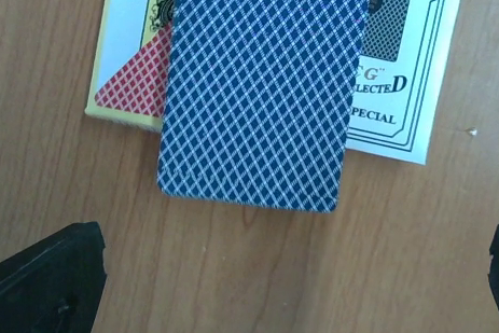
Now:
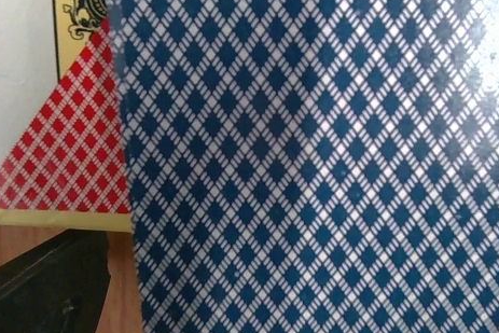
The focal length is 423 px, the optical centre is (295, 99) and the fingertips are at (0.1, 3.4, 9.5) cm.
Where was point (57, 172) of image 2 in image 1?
[129, 92]
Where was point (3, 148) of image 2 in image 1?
[107, 76]
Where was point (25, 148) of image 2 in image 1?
[117, 78]
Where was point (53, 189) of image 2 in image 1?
[125, 100]
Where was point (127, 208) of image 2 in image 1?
[158, 114]
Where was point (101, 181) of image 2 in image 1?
[148, 100]
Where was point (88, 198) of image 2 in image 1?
[141, 107]
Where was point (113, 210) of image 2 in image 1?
[151, 114]
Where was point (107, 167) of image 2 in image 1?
[153, 93]
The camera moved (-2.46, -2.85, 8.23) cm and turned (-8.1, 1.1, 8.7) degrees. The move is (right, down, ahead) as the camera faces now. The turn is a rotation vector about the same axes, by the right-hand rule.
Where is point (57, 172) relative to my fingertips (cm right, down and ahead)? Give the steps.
Match in image 1: (129, 92)
Lens distortion: small
With the camera's turn undone = (129, 92) rotated by (8.1, -1.1, -8.7) degrees = (114, 58)
Parallax in y = 58 - 172 = -114 px
Pixels from centre = 58 - 99 = -41 px
Depth = (focal length * move down - pixels from centre * move ahead) / parallax = (423 * (-2.85) - (-41) * 8.23) / (-114) = (-1205.55 - (-337.43)) / (-114) = -868.12 / (-114) = 7.6 cm
Right of the camera = (x - centre x) * depth / focal length = (57 - 295) * 7.6 / 423 = -4.3 cm
Down from the camera = (y - centre y) * depth / focal length = (172 - 99) * 7.6 / 423 = 1.3 cm
From the fingertips = (right, down, depth) - fingertips = (-4.3, 1.3, 7.6) - (0.1, 3.4, 9.5) = (-4.4, -2.1, -1.9) cm
Between the fingers? no
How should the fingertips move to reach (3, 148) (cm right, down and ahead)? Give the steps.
Match in image 1: (107, 76)
Lens distortion: small
With the camera's turn undone = (107, 76) rotated by (8.1, -1.1, -8.7) degrees = (89, 45)
Parallax in y = 45 - 148 = -103 px
Pixels from centre = 45 - 99 = -54 px
Depth = (focal length * move down - pixels from centre * move ahead) / parallax = (423 * (-2.85) - (-54) * 8.23) / (-103) = (-1205.55 - (-444.42)) / (-103) = -761.13 / (-103) = 7.4 cm
Right of the camera = (x - centre x) * depth / focal length = (3 - 295) * 7.4 / 423 = -5.1 cm
Down from the camera = (y - centre y) * depth / focal length = (148 - 99) * 7.4 / 423 = 0.9 cm
From the fingertips = (right, down, depth) - fingertips = (-5.1, 0.9, 7.4) - (0.1, 3.4, 9.5) = (-5.2, -2.5, -2.1) cm
Between the fingers? no
